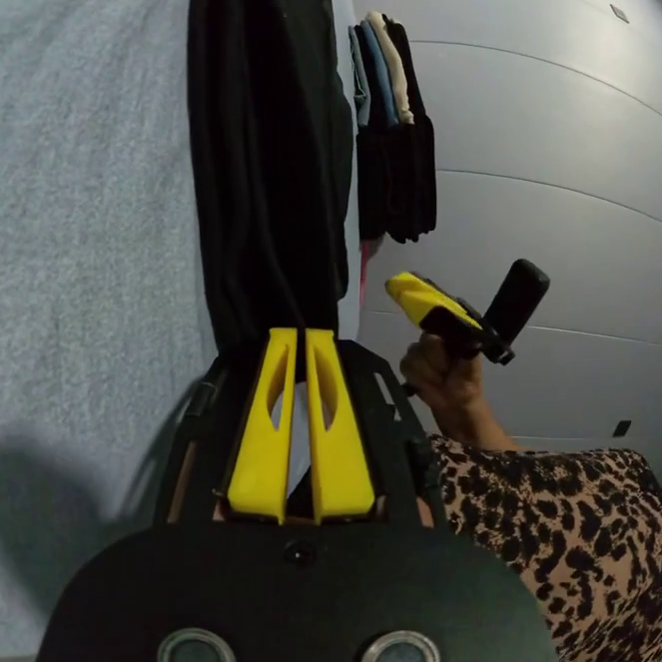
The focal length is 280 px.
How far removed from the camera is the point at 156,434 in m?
0.125

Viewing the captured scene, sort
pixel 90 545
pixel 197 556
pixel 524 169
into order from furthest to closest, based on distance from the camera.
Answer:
pixel 524 169 > pixel 90 545 > pixel 197 556

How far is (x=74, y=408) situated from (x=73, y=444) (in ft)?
0.051

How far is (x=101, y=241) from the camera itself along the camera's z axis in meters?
0.087

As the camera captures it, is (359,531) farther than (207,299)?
No

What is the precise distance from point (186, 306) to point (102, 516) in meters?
0.122

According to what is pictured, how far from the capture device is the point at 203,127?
12.7 centimetres

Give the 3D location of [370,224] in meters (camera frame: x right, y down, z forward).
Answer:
(0.134, -0.344, 0.865)

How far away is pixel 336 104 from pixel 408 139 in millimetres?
488

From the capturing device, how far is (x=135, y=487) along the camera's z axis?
10.7 centimetres

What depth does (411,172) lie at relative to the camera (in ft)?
2.500

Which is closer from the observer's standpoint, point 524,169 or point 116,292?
point 116,292

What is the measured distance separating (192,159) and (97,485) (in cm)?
18.0

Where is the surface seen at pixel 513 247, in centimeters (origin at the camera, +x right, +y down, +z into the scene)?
(80.5, -36.4, 105.7)

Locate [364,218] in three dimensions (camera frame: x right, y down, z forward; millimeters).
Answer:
(114, -361, 855)

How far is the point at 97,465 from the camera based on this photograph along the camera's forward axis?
8.6cm

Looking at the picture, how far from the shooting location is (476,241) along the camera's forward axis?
109.9 cm

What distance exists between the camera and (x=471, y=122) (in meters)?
0.910

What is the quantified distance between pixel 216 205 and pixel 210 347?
0.091 meters

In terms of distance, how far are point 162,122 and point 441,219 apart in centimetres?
121.0

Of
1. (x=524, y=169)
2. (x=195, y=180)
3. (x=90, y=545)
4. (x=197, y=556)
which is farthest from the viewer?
(x=524, y=169)

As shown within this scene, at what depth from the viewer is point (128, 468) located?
104 mm

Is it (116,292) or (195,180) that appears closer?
(116,292)
